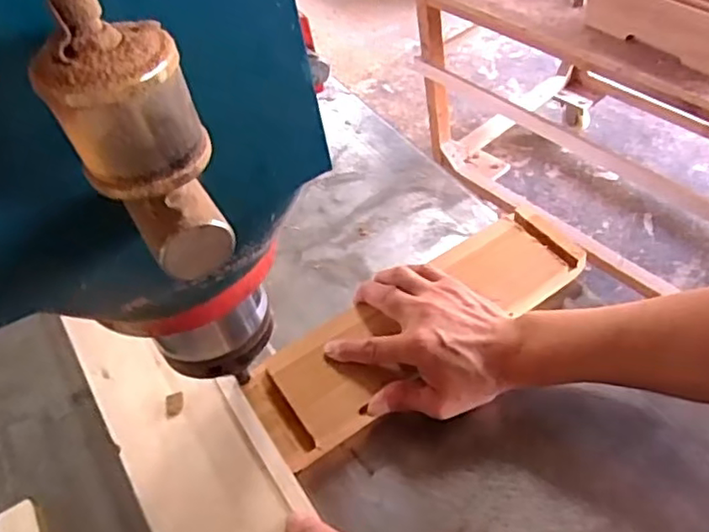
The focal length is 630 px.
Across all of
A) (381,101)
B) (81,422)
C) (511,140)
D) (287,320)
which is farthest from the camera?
(381,101)

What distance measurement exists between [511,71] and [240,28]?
2.576 m

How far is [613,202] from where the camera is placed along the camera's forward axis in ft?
6.251

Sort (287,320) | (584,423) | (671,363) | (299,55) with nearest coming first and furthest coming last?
(299,55), (671,363), (584,423), (287,320)

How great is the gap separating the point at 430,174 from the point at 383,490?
1.187ft

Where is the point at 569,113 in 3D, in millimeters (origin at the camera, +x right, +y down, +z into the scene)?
(761, -539, 2093)

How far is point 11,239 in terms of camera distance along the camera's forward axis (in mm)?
273

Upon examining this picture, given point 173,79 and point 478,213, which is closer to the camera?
point 173,79

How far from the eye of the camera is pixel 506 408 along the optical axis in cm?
50.8

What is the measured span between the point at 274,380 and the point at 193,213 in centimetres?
30.1

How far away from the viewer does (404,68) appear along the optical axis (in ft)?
8.792

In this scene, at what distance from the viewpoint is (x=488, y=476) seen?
479 millimetres

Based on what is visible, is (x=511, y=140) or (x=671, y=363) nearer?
(x=671, y=363)

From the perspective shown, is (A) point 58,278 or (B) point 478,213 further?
(B) point 478,213

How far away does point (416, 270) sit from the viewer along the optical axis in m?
0.546

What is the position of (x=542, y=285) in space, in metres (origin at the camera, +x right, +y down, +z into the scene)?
(0.175, 0.018, 0.563)

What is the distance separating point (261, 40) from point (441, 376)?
0.294 meters

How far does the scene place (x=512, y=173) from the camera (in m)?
2.050

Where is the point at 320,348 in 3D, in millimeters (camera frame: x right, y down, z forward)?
(-25, 67, 537)

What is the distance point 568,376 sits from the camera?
45.9 centimetres

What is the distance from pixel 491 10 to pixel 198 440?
42.31 inches

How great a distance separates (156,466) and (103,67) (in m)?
0.376

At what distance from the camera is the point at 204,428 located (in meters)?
0.515
